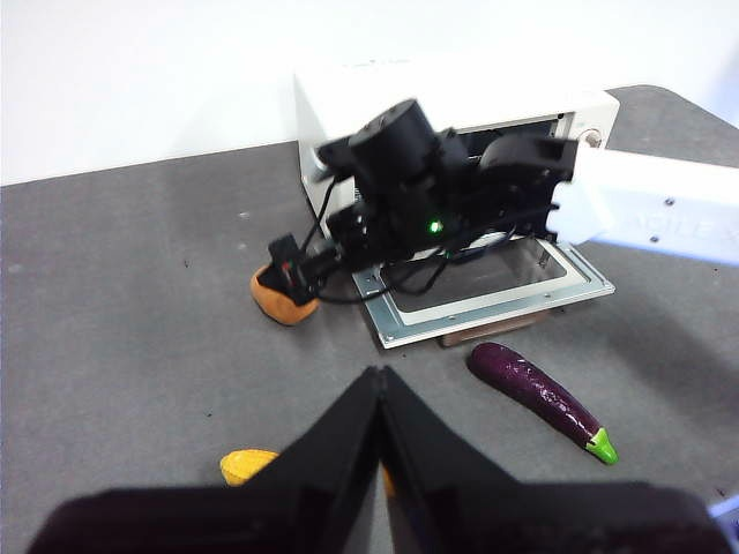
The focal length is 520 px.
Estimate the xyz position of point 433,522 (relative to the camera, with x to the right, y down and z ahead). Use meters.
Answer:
(0.007, 0.031, 0.066)

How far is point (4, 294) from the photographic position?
2.119 feet

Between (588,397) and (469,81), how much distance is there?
0.398 m

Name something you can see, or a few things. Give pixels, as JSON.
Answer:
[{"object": "potato", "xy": [281, 302]}]

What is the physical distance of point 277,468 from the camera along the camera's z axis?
0.273 ft

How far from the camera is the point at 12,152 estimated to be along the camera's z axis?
0.788 m

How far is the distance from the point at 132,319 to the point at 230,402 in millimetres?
178

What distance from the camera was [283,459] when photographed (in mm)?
86

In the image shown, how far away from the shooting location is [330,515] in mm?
71

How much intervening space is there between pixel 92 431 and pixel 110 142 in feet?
1.643

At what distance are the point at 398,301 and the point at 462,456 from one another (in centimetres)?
57.0

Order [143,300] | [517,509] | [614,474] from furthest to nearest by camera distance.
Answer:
1. [143,300]
2. [614,474]
3. [517,509]

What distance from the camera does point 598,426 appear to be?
510 mm

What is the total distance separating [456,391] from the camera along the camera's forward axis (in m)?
0.561

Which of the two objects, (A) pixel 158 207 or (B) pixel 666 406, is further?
(A) pixel 158 207

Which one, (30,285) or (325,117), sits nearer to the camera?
(325,117)

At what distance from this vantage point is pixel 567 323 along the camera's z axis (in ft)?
2.086

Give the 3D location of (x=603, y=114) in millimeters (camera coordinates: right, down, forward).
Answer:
(266, -193, 624)
